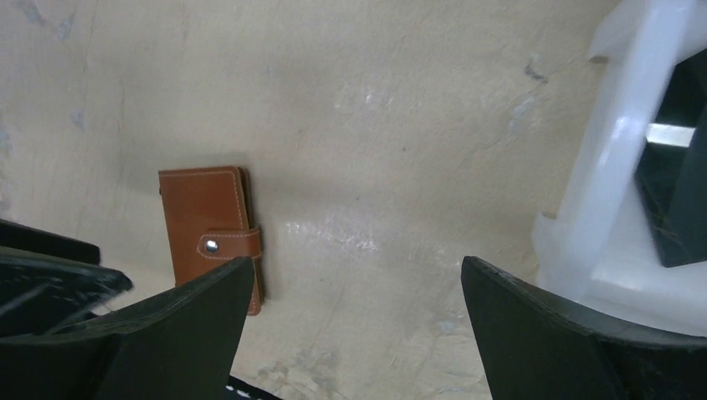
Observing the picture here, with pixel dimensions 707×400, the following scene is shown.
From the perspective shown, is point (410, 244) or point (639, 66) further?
point (410, 244)

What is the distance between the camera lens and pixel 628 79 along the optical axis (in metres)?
0.104

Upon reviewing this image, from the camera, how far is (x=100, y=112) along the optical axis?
287 millimetres

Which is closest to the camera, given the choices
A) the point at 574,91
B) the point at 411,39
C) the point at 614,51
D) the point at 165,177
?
the point at 614,51

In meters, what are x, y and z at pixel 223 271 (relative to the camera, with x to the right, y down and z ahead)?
(-0.045, 0.022, 0.118)

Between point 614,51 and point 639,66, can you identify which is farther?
point 614,51

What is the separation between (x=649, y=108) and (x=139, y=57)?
0.303m

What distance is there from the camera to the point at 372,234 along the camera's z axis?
8.89 inches

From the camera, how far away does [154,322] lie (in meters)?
0.077

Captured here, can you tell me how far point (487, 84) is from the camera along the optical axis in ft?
0.614

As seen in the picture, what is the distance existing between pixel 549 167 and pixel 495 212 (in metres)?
0.035

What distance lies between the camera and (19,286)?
0.159 meters

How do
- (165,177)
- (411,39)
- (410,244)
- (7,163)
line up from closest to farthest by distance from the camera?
(411,39) → (410,244) → (165,177) → (7,163)

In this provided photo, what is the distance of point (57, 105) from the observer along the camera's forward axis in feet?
0.991

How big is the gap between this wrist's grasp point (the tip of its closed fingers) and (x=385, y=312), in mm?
97

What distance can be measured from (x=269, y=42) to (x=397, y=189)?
12.2 centimetres

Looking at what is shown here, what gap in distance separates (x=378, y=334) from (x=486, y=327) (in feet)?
0.437

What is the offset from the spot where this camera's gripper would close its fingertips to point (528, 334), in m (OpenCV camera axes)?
(0.043, 0.006, -0.060)

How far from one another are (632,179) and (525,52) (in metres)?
0.081

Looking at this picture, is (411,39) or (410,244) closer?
(411,39)

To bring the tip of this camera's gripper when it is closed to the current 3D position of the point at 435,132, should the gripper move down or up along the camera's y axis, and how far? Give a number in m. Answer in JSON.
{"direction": "up", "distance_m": 0.067}

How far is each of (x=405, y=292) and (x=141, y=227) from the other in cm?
22.2

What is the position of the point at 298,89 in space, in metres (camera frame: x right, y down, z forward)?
(-0.039, -0.072, 0.224)

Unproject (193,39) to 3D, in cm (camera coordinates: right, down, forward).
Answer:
(-11.3, -11.3, 24.4)

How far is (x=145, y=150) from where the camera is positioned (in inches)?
10.92

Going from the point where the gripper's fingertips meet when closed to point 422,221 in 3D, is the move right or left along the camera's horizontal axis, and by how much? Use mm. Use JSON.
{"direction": "right", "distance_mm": 38}

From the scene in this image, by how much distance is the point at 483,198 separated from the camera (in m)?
0.199
